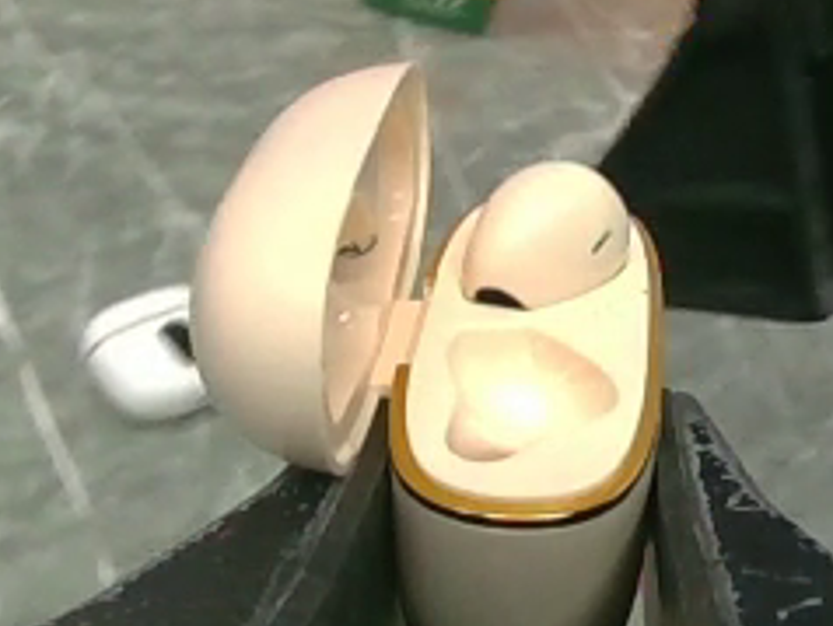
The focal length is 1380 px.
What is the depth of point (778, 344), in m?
0.630
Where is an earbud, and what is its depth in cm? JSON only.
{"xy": [551, 243], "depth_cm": 13.0}
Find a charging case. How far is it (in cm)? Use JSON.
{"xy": [526, 410], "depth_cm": 11.6}
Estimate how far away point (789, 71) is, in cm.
26.3
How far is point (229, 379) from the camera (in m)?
0.108
